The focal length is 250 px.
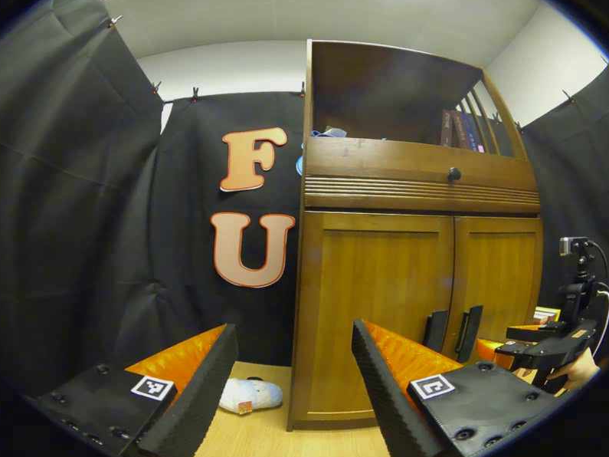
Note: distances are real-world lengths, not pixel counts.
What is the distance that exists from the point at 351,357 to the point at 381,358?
33.3 cm

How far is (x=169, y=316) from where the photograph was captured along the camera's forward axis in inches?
32.22

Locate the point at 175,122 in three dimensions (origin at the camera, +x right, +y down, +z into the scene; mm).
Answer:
(-636, -587, 979)

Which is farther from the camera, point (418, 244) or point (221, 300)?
point (221, 300)

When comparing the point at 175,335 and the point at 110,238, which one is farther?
the point at 175,335

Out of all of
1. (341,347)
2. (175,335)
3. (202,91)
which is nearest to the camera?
(341,347)

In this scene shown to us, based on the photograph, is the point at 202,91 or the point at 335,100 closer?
the point at 335,100

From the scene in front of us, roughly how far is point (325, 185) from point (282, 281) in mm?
630

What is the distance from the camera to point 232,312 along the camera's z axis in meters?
0.929

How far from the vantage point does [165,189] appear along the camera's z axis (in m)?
0.887

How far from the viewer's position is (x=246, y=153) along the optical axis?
0.969 meters

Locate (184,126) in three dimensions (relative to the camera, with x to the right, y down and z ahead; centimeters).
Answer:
(-57.3, -54.9, 98.3)

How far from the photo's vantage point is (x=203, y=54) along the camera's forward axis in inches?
64.55

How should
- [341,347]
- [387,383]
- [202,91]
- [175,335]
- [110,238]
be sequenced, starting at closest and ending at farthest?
[387,383], [341,347], [110,238], [175,335], [202,91]

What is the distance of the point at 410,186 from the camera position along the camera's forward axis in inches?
15.79

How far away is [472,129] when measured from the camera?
2.025 feet

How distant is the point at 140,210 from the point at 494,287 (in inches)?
42.99

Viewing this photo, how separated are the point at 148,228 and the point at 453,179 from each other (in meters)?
0.980

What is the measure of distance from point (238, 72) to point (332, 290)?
206.8cm

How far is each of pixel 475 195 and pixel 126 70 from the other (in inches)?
45.37

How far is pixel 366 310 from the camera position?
38.4 centimetres

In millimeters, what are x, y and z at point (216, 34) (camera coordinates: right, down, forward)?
(-858, -2186, 1575)

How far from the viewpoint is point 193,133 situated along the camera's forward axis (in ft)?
3.230
